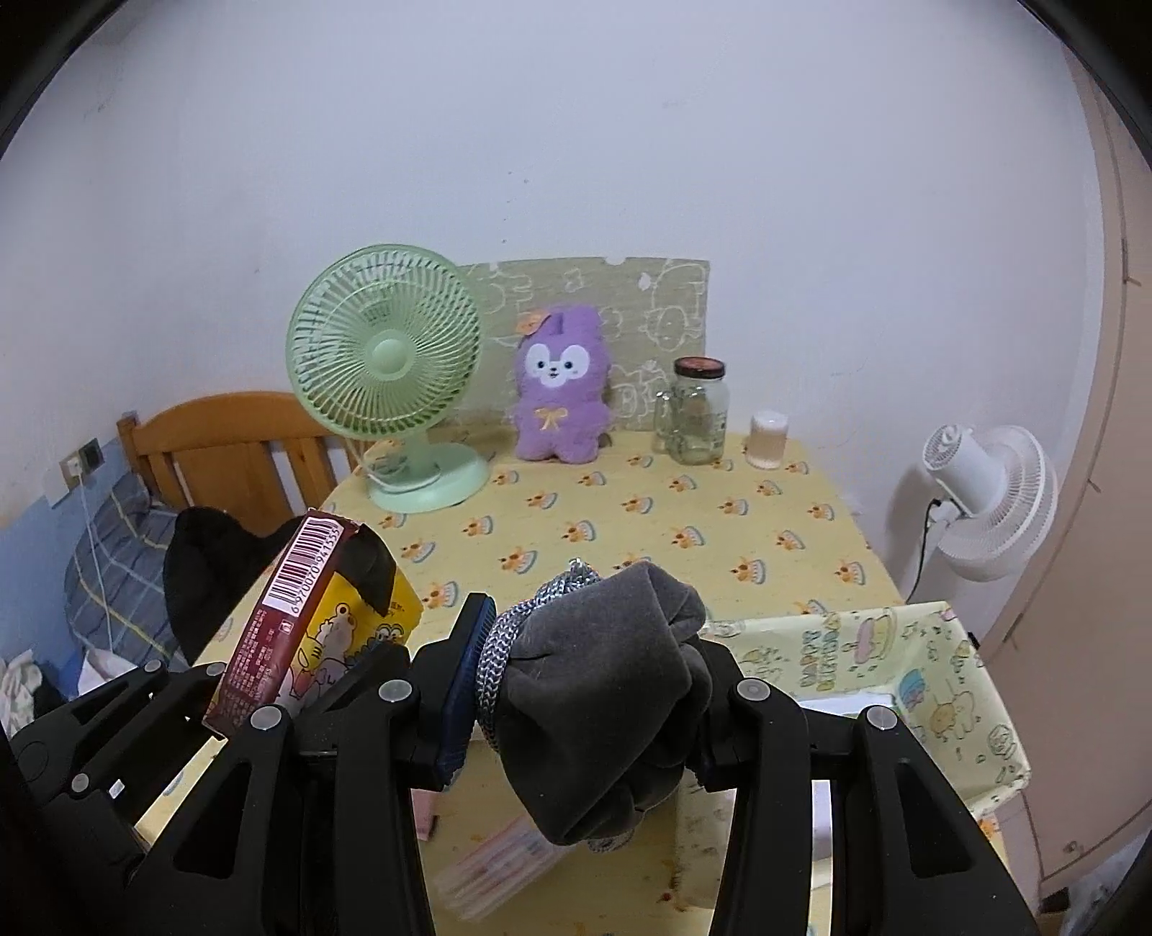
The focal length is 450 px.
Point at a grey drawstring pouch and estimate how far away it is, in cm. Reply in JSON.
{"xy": [602, 697], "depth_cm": 7.2}
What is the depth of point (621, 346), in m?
0.651
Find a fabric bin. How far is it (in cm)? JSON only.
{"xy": [914, 654], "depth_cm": 23.7}
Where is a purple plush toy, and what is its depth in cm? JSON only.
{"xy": [561, 414], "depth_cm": 59.8}
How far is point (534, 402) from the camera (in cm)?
60.6
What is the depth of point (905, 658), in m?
0.240
